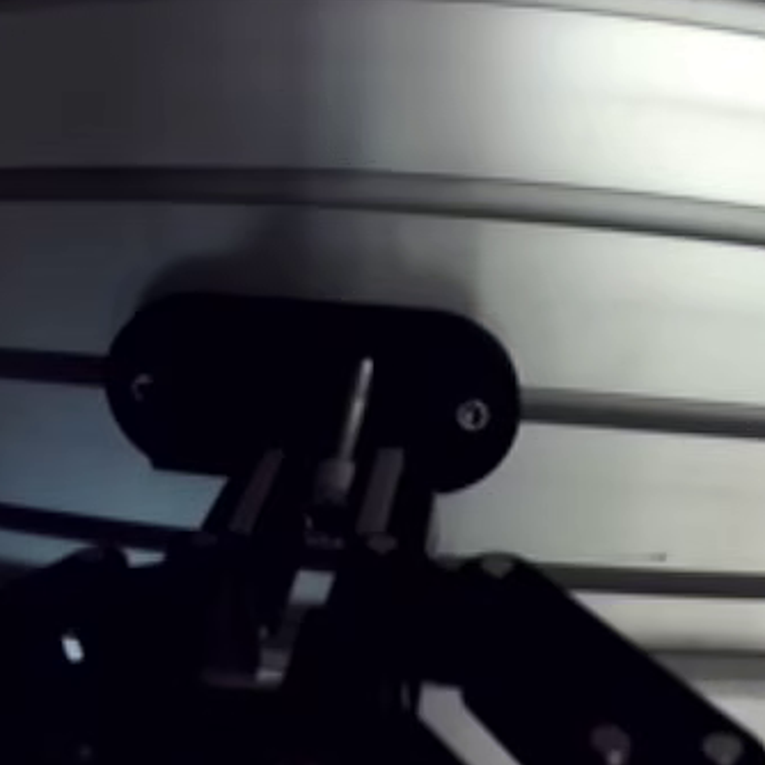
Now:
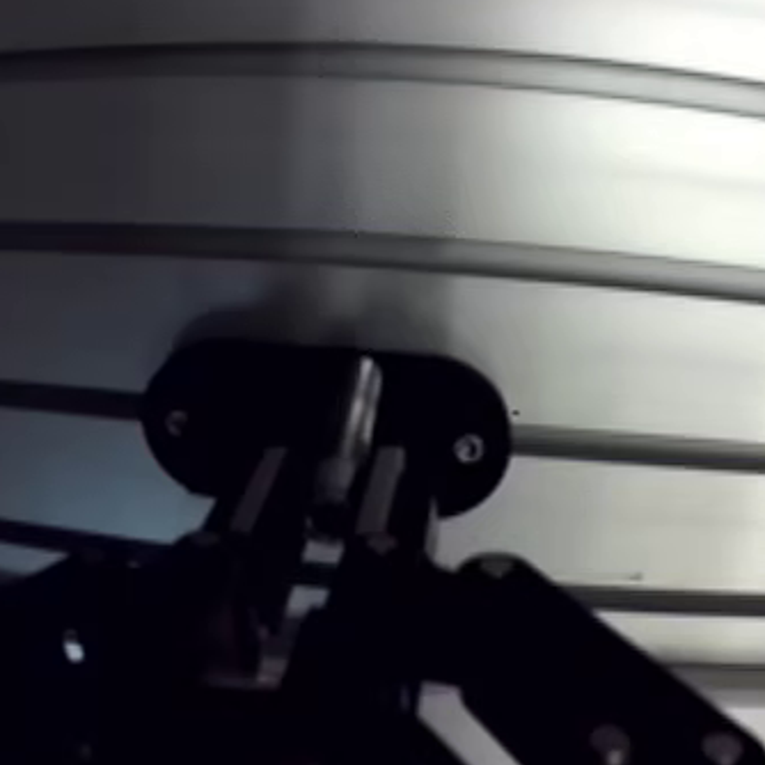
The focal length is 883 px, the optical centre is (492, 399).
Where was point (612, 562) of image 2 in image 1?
[634, 541]
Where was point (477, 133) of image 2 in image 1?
[495, 59]
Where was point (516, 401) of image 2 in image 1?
[526, 361]
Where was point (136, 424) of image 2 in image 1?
[99, 391]
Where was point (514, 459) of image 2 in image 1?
[523, 426]
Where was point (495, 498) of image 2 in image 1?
[503, 469]
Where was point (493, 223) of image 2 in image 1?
[502, 159]
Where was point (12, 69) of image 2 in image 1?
out of view
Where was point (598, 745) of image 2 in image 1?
on the gripper
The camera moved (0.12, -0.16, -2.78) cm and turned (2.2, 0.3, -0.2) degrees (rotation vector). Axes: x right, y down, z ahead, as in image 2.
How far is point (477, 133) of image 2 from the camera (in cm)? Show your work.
Same point in image 1: (495, 59)
Lens distortion: too large to triangulate
Depth by eye ≈ 21.7 cm
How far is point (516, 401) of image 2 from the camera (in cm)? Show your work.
Same point in image 1: (526, 361)
Lens distortion: small
Without the rotation = (526, 361) rotated by (-2.2, -0.3, 0.2) degrees = (521, 395)
Parallax in y = 395 - 401 = -6 px, too small to triangulate
Depth by eye ≈ 24.2 cm
